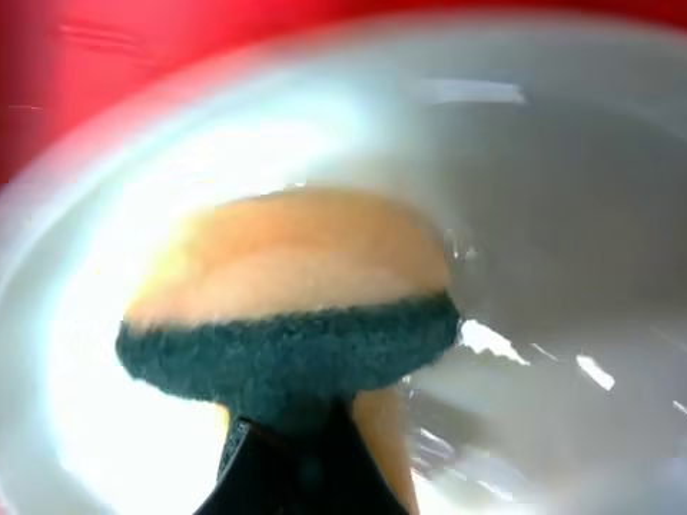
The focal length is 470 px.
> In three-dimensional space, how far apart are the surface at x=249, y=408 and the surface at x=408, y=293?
34 millimetres.
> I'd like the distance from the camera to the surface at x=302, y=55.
67 millimetres.
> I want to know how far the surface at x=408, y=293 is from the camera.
81 millimetres.
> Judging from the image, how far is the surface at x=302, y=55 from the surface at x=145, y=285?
47 millimetres.
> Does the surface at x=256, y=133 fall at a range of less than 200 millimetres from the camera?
Yes.
